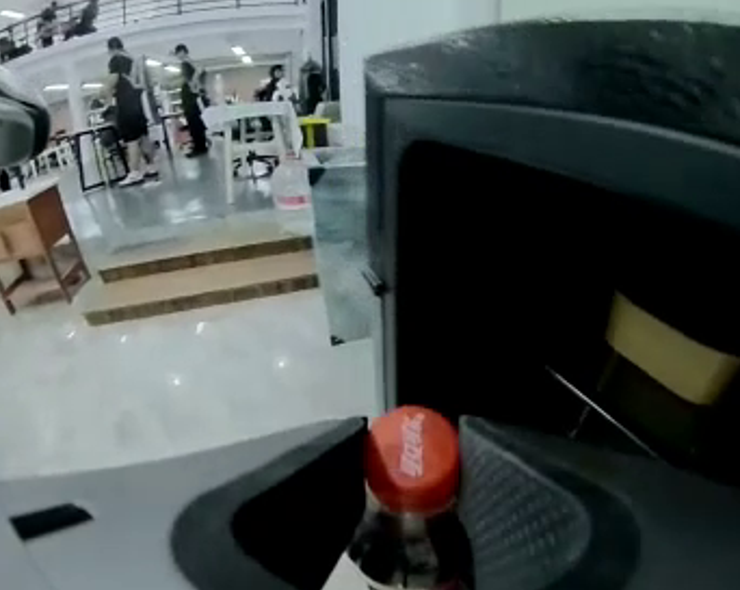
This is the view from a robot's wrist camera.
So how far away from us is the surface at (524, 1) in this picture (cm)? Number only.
77.1
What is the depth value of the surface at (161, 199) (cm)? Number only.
294.0
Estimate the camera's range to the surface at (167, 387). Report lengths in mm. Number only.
1367
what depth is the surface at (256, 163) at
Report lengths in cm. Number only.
365.3
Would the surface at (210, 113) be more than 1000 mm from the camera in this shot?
yes
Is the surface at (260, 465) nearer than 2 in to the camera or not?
no
